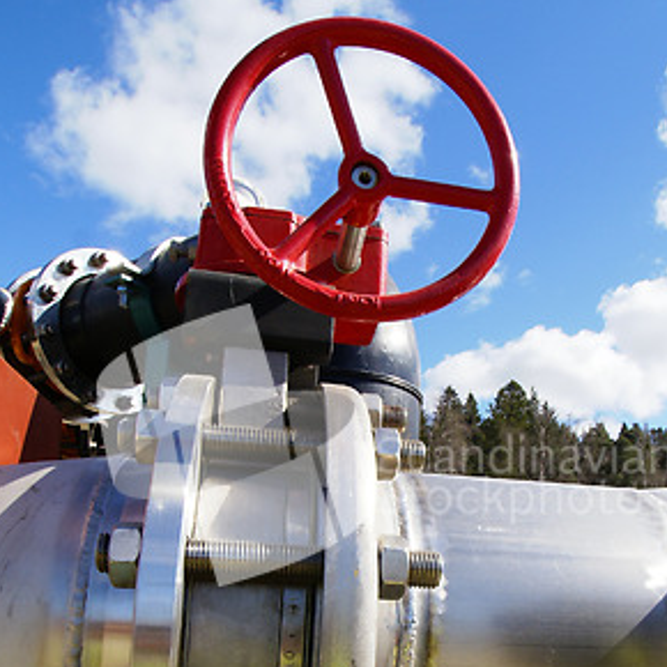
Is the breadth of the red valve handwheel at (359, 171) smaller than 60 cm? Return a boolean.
True
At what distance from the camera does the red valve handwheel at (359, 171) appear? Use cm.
Depth: 87.5 cm.
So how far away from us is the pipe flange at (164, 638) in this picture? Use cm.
Maybe 63.4 cm.
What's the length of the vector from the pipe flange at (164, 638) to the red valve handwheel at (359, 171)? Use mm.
They're about 431 mm apart.
